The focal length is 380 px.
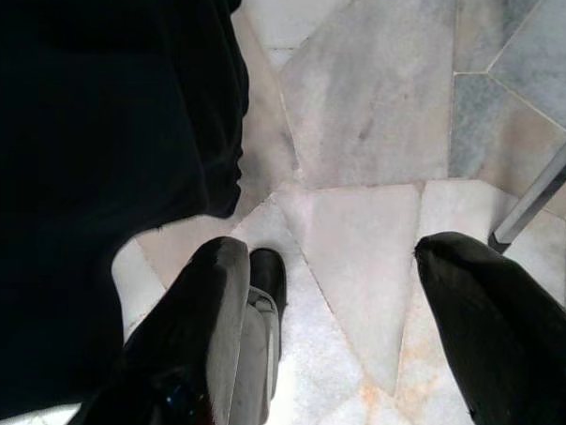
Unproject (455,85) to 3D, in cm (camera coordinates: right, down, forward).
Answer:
(28.4, -20.9, 62.0)

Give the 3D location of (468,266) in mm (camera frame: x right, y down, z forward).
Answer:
(38, 11, 78)

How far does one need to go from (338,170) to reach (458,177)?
196 millimetres

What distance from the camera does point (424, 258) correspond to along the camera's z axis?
97mm

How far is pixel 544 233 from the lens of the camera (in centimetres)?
61.6

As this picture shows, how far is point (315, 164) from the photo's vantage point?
2.060 feet

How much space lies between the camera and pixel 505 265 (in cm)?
7.5

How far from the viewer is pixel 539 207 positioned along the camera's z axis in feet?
1.653

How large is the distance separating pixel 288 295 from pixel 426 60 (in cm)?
45.1

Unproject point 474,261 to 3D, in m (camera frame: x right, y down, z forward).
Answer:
(0.039, 0.010, 0.078)

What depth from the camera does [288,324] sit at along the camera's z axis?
2.061 feet

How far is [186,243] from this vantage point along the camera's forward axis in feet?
2.081

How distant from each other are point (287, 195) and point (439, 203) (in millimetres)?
250

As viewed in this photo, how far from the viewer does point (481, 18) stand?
2.031 ft

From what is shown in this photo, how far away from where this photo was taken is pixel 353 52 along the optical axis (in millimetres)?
626

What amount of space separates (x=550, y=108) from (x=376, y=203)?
321mm

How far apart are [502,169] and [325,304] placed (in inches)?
14.29

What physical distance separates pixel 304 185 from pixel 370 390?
14.00 inches
